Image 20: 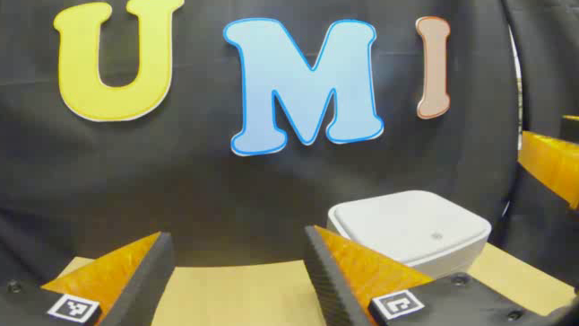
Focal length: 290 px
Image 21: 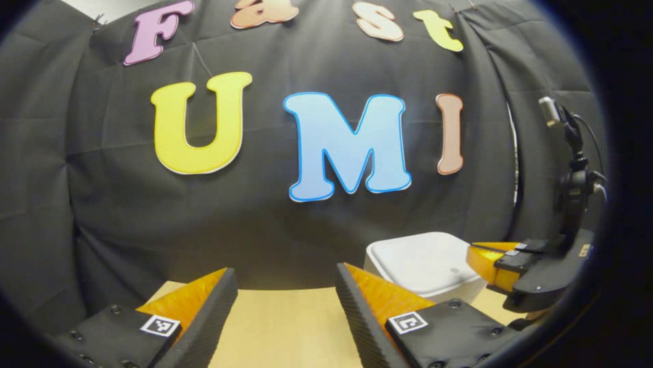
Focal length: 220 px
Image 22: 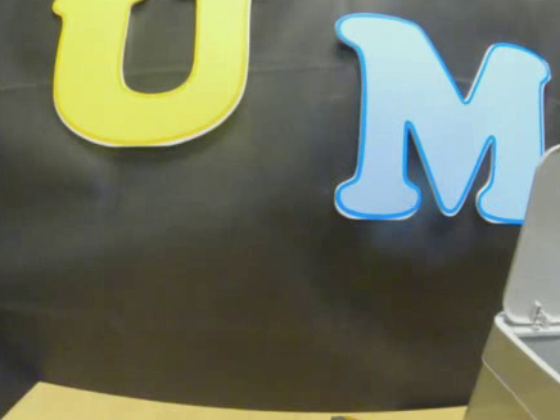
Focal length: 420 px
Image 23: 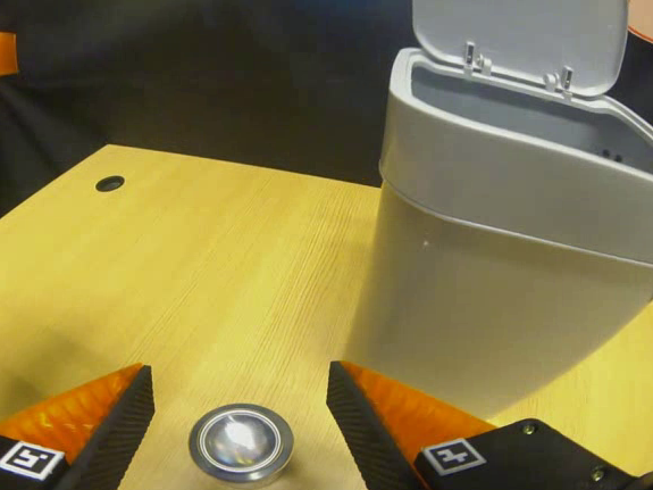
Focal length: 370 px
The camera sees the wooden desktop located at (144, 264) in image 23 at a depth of 15.6 inches.
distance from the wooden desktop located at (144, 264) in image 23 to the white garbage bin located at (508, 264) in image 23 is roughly 15.2 inches
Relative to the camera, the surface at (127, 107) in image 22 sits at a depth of 21.3 inches.
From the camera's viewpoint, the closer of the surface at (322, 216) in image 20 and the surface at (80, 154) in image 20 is the surface at (80, 154) in image 20.
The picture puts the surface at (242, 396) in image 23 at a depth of 11.4 inches.
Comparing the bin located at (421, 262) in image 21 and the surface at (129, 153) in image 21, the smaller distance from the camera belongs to the bin located at (421, 262) in image 21.
